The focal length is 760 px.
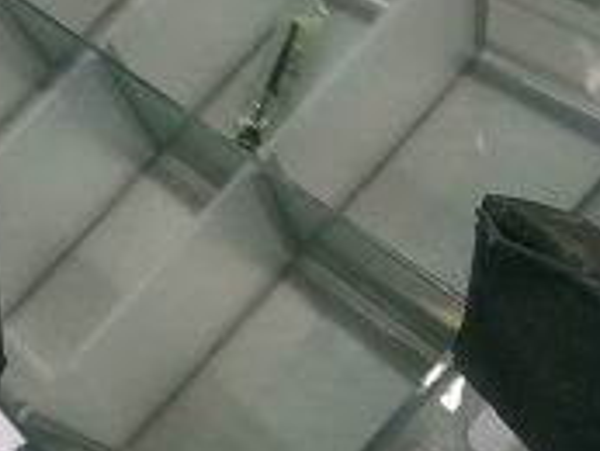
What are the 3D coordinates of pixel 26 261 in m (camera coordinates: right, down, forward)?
(-0.067, 0.009, 0.176)

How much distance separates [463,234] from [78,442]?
9.2 cm

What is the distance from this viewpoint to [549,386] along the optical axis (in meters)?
0.086

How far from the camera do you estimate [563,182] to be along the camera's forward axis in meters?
0.170

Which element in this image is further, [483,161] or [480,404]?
[483,161]

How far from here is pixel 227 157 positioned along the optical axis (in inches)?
6.13

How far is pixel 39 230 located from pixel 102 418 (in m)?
0.052

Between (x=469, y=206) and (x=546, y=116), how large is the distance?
2.7 centimetres

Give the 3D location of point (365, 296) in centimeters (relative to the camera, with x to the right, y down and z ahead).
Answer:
(1.3, 1.5, 16.5)

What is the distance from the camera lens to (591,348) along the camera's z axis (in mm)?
79

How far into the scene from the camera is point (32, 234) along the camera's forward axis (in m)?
0.172

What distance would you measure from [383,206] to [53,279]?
82 millimetres

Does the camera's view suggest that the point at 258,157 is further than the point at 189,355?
No

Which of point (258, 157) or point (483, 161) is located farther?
point (483, 161)

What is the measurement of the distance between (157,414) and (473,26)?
0.363 ft

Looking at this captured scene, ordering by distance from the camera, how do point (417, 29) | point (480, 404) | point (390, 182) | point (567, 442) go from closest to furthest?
point (567, 442), point (480, 404), point (417, 29), point (390, 182)

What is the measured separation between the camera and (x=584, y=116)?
0.176 m

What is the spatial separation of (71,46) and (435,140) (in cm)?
8.7

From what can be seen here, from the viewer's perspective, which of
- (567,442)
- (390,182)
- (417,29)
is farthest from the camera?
(390,182)

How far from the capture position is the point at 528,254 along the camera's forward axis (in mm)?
89

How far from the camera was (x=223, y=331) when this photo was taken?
0.547 ft

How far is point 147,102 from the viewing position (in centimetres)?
16.6

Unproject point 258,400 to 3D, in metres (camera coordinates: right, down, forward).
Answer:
(-0.009, 0.038, 0.162)
